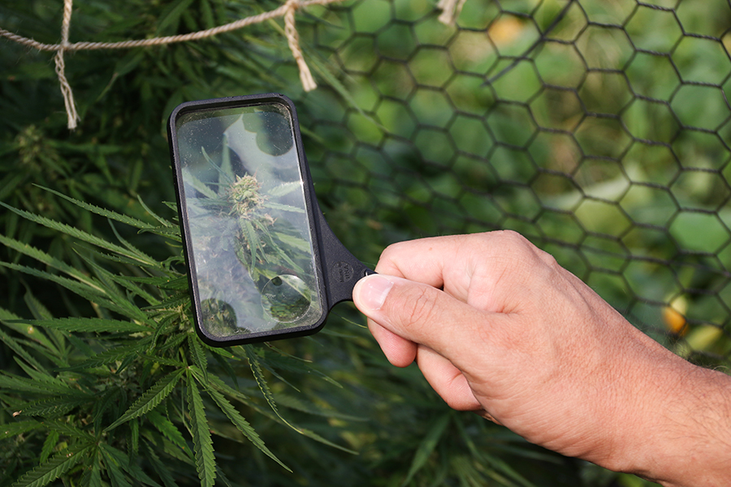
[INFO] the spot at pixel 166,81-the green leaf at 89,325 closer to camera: The green leaf at 89,325.
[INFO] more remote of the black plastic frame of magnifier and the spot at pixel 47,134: The spot at pixel 47,134.
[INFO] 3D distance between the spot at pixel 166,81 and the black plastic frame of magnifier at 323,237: 17 cm.
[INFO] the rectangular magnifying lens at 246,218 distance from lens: 36 cm.
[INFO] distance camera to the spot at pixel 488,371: 36 cm.
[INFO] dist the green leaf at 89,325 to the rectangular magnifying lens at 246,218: 8 cm.
